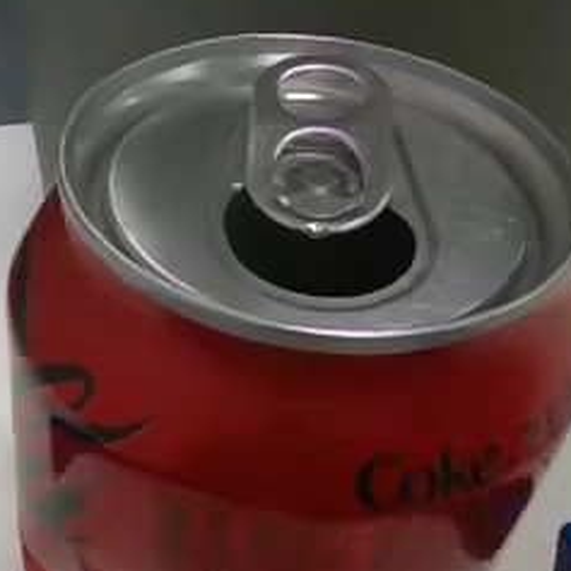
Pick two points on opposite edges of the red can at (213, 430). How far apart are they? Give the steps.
Actual size ≈ 5.5 cm
Edge pixels: (15, 353), (502, 543)
Apparent size = sqrt((502 - 15)^2 + (543 - 353)^2) = 523 px
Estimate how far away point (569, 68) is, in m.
0.152
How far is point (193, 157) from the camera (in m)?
0.101
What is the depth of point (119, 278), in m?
0.086
